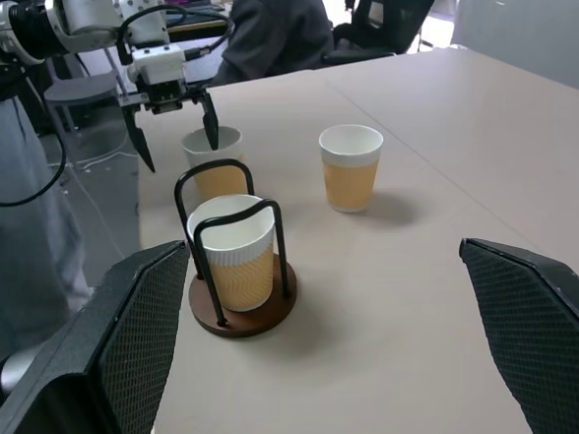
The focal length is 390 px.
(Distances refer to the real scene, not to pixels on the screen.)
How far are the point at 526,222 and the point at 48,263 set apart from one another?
873 millimetres

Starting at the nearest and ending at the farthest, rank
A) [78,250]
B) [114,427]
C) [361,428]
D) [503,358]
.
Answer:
[114,427]
[503,358]
[361,428]
[78,250]

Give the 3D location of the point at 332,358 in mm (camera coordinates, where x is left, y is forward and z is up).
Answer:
(-35, 317, -115)

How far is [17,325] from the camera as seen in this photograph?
0.808m

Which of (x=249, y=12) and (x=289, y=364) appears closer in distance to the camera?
(x=289, y=364)

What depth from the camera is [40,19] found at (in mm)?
410

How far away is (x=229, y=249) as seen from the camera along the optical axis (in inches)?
11.62

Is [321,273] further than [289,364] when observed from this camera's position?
Yes

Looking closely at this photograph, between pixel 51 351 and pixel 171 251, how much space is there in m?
0.036

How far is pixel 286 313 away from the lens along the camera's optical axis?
0.349m

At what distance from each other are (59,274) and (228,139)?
28.33 inches

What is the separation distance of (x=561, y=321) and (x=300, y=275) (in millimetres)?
326

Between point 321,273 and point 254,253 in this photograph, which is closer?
point 254,253

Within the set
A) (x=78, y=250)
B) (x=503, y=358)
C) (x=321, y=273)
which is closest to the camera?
(x=503, y=358)

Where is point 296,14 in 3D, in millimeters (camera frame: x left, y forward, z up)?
(-24, 1228, 646)

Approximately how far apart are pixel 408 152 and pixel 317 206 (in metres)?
0.180

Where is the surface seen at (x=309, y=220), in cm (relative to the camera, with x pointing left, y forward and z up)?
(-2.4, 45.3, -0.5)

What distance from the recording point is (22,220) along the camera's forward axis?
73.8 cm

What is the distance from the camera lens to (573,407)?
6.7 cm

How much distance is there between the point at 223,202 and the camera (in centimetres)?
31.4

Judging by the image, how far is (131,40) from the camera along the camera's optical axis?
409 mm

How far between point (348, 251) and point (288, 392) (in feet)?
0.533

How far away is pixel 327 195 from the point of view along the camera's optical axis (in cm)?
47.2
